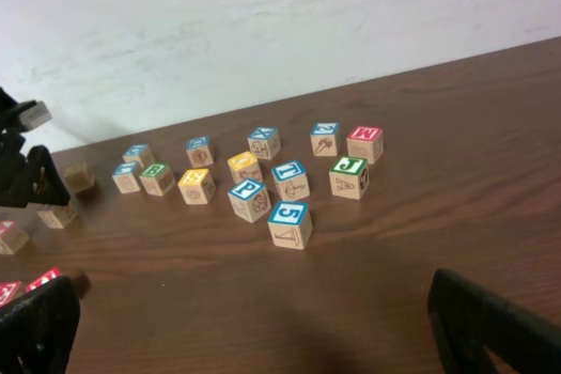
Which way should the wrist shift in the image, left or right, to go from hovering above the red-rimmed cube near (6, 292) to hovering above the block near (289, 219)?
Answer: right
Which thirds line would the red-rimmed cube near (6, 292) have to cross the centre of the frame to reach: right or left?
Answer: right
